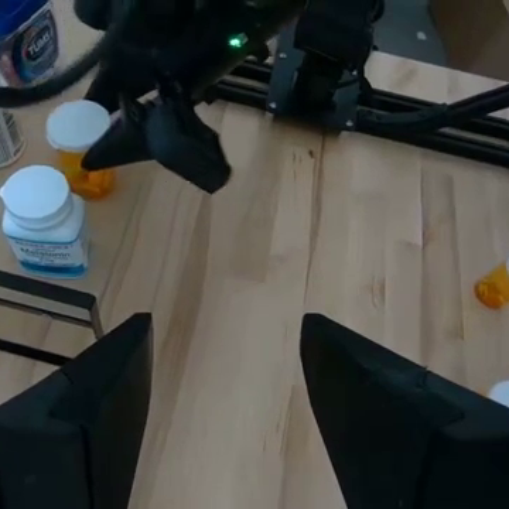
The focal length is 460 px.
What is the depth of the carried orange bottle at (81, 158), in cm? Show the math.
Physical span ~ 7.2 cm
Opposite edges: (75, 101), (85, 196)
Span in pixels = sqrt((85 - 75)**2 + (196 - 101)**2) = 96 px
Depth = focal length * physical span / span in pixels = 460 * 7.2 / 96 = 34.5 cm
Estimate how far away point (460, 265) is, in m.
0.558
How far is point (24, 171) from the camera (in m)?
0.278
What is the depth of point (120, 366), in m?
0.076
